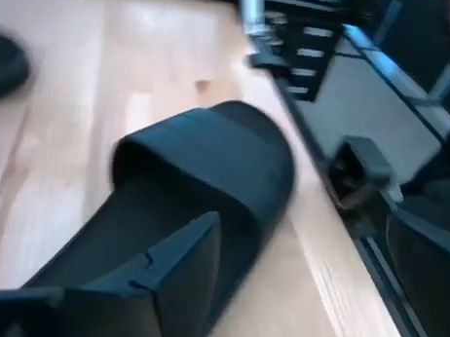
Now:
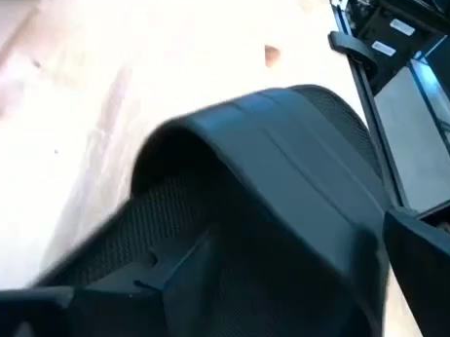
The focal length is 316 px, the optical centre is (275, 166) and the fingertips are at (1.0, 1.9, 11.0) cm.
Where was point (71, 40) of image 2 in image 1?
[59, 116]
